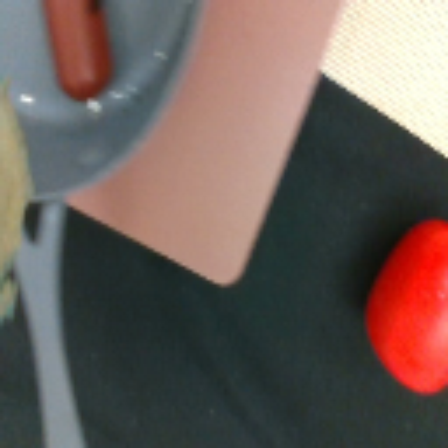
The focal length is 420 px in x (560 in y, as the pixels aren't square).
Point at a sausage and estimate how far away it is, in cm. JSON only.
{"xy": [78, 29], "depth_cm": 15.1}
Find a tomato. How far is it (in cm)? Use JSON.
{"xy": [407, 313], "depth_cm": 20.5}
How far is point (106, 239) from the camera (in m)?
0.222
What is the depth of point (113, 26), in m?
0.160
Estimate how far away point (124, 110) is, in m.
0.159
